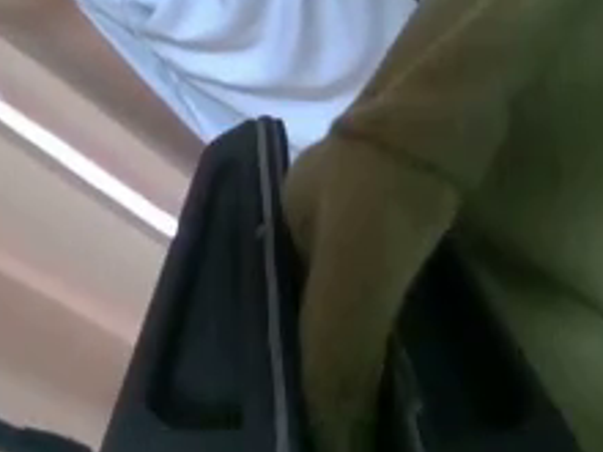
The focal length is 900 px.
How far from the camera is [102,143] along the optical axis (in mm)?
704

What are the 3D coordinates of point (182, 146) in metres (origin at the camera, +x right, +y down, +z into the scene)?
(-0.105, -0.068, 0.758)

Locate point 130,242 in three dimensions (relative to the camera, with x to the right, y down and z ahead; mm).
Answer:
(-154, 14, 778)

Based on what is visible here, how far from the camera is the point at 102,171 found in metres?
0.72

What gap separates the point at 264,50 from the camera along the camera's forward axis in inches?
25.71

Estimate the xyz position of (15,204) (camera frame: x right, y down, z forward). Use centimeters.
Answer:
(-23.8, -1.8, 71.8)

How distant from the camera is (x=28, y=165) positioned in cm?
68.4

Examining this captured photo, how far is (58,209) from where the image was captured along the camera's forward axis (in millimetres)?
731

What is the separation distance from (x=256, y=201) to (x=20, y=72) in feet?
1.90

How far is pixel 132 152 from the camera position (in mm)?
719

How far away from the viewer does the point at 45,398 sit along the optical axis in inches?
31.70

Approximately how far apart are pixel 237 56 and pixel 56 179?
0.18m

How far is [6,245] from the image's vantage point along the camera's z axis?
756mm

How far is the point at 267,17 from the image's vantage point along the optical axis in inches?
24.48
